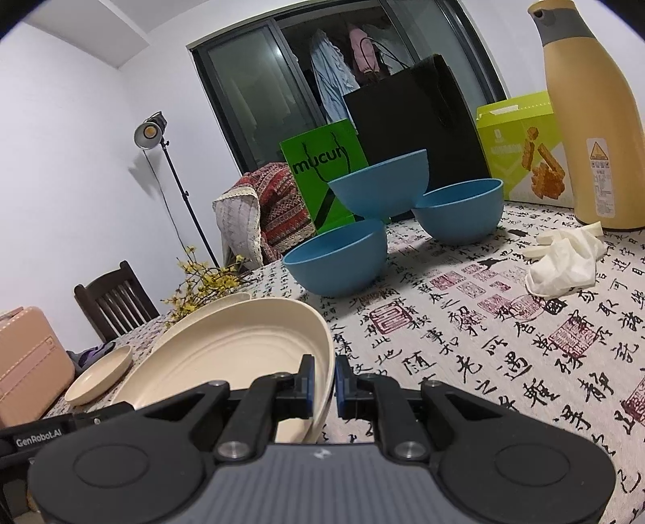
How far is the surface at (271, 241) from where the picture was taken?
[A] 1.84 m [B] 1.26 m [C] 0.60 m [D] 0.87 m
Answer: B
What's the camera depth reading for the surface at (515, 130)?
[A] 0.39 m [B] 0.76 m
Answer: A
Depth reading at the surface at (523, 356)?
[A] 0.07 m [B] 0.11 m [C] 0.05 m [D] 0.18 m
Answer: D
